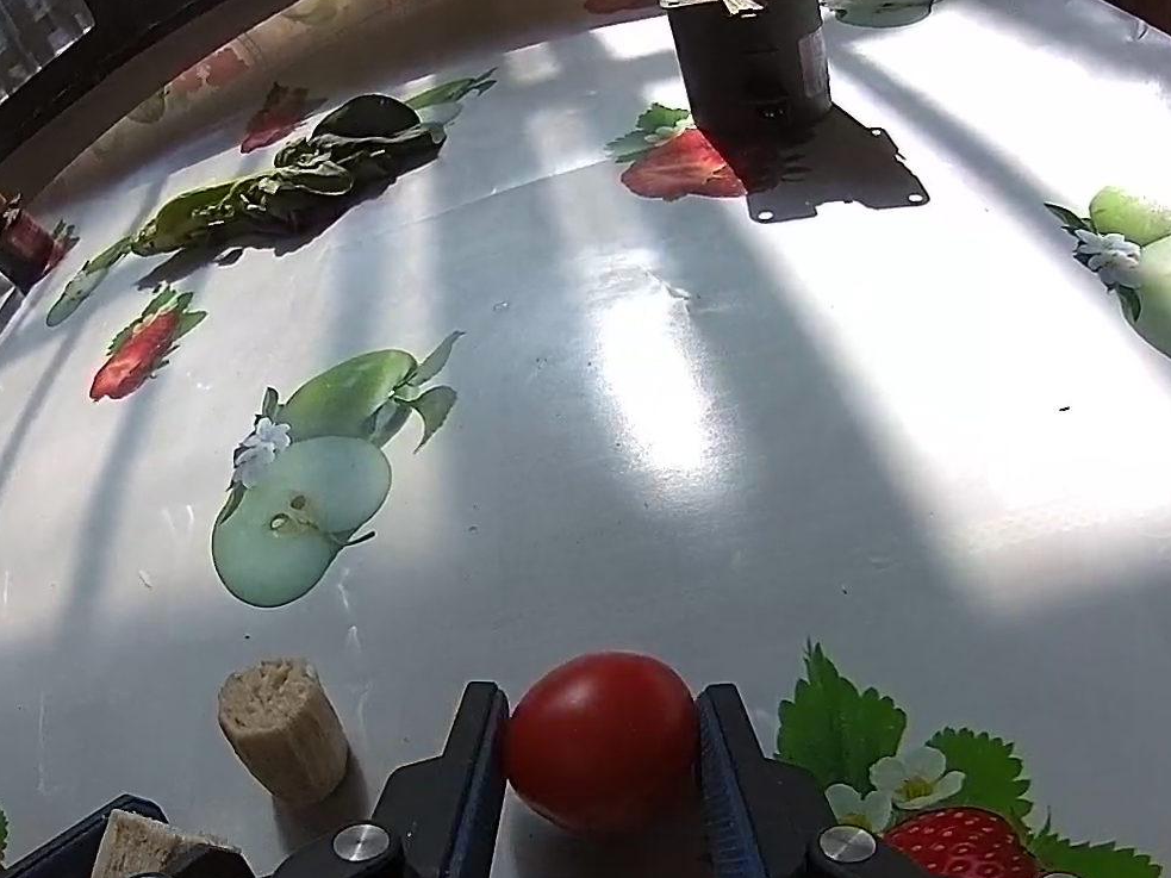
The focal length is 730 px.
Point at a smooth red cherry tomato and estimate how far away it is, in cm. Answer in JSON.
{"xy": [602, 741], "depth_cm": 10.5}
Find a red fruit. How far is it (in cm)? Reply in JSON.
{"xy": [959, 844], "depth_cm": 10.1}
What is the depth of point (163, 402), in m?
0.25
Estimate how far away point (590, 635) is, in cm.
14.5
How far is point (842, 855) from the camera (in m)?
0.07
